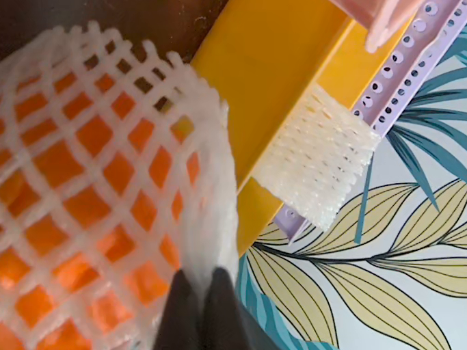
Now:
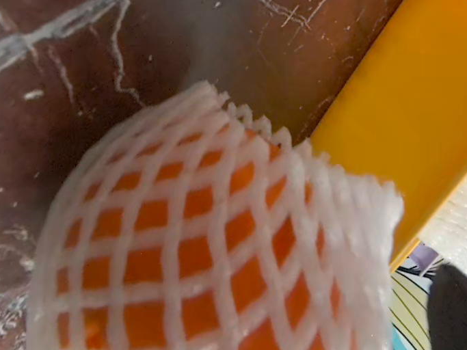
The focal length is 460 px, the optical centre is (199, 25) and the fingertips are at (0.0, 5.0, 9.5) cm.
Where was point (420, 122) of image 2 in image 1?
[257, 71]
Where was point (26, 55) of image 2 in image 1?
out of view
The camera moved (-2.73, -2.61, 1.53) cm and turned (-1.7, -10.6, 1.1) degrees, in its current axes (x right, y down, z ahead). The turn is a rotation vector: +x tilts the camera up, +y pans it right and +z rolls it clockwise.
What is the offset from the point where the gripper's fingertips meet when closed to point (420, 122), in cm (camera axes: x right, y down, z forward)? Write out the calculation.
Same point in image 1: (257, 71)
Lens distortion: small
Corrected for the turn = (257, 71) rotated by (1.7, 10.6, -1.1) degrees = (347, 57)
Shift in x = 347 - 420 = -73 px
Pixels from centre = 347 - 199 = 148 px
Depth = (focal length · move right - pixels from centre · move ahead) / shift = (460 · (-2.73) - 148 · 1.53) / (-73) = (-1255.8 - 226.44) / (-73) = -1482.24 / (-73) = 20.3 cm
Right of the camera ≈ 9.8 cm
Down from the camera ≈ 4.0 cm
Offset = (right, down, depth) - fingertips = (9.8, 4.0, 20.3) - (0.0, 5.0, 9.5) = (9.8, -1.0, 10.8) cm
Between the fingers? no
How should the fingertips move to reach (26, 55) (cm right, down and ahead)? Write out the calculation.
Same point in image 1: out of view, so can't triangulate
Depth by eye ≈ 9.5 cm
Right of the camera = (x - centre x) · depth / focal length = (26 - 199) · 9.5 / 460 = -3.6 cm
Down from the camera = (y - centre y) · depth / focal length = (55 - 25) · 9.5 / 460 = 0.6 cm
Offset = (right, down, depth) - fingertips = (-3.6, 0.6, 9.5) - (0.0, 5.0, 9.5) = (-3.6, -4.4, 0.0) cm
Between the fingers? no
